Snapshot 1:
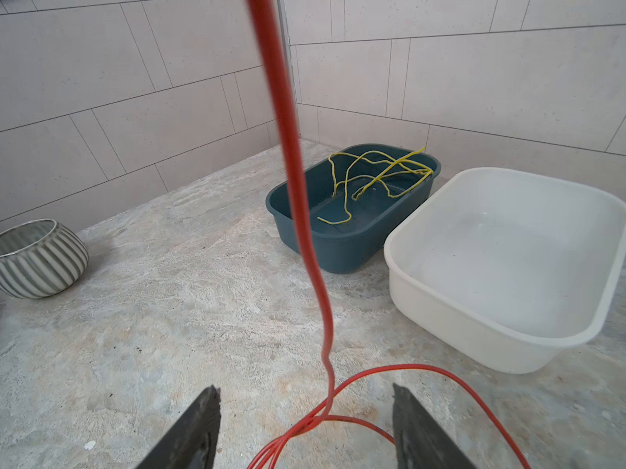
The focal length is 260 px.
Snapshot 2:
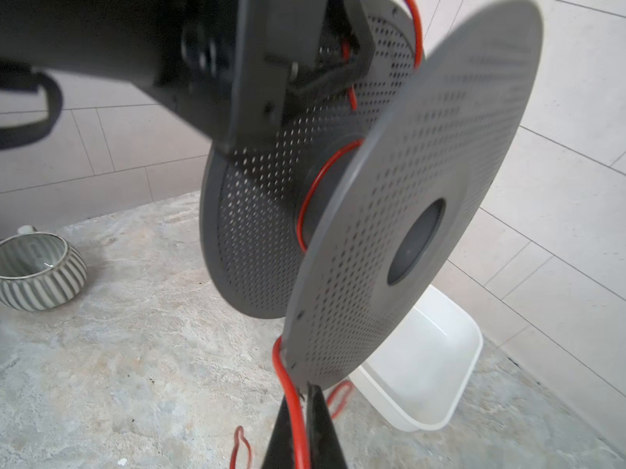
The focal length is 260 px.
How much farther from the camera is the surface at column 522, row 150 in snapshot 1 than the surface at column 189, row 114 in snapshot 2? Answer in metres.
0.349 meters
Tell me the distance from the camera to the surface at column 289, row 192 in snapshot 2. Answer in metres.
0.144 meters
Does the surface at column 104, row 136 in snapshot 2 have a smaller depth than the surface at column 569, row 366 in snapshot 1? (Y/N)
N
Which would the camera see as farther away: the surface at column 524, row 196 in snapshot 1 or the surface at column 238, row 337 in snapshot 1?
the surface at column 524, row 196 in snapshot 1
